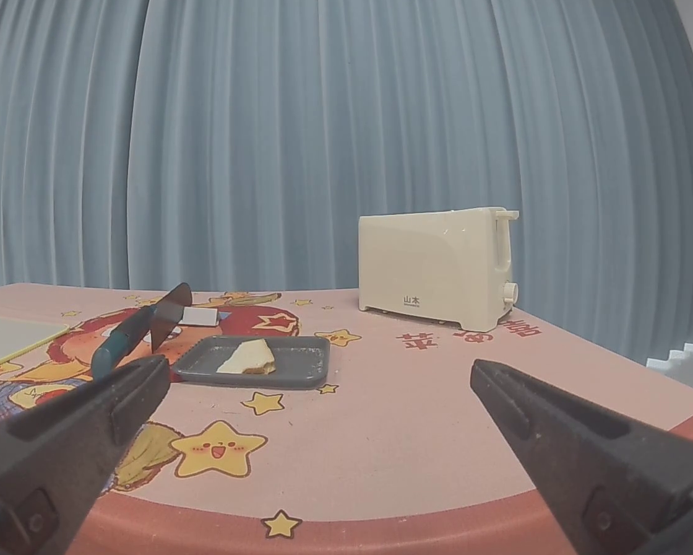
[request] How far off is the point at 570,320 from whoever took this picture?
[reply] Approx. 128.6 centimeters.
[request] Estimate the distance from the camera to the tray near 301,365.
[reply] Approx. 34.6 centimeters.
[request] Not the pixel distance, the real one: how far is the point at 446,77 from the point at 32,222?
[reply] Approx. 201.6 centimeters.
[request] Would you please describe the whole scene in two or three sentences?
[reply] A table with a pink cartoon-patterned cover decorated with stars stands in front of a blue-grey curtain. On it are a cream toaster, a dark grey tray holding a small piece of bread, and a knife with a dark blade and a teal handle. Two dark gripper fingers reach in from the lower corners of the view.
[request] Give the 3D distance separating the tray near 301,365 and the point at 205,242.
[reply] Approx. 103.5 centimeters.
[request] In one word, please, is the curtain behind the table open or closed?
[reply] Closed
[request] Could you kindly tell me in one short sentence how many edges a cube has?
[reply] A cube has twelve edges.
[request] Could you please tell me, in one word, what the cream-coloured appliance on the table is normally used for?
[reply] Toasting
